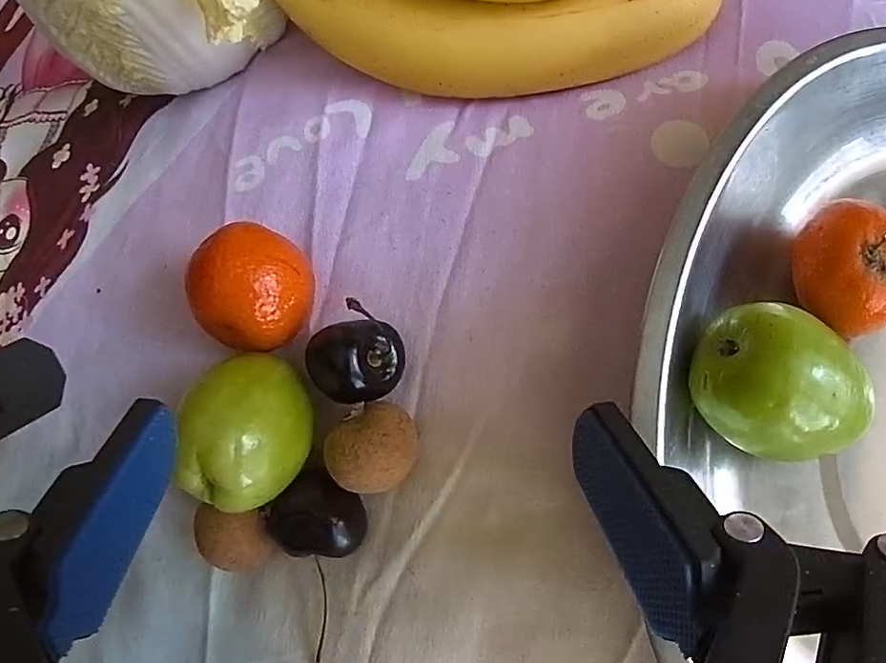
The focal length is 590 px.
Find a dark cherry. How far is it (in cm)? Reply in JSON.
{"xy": [356, 362], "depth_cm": 15.4}
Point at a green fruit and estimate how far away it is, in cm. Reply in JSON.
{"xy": [774, 379], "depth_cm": 10.1}
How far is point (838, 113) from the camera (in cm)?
12.8
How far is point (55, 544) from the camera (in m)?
0.066
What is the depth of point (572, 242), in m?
0.163
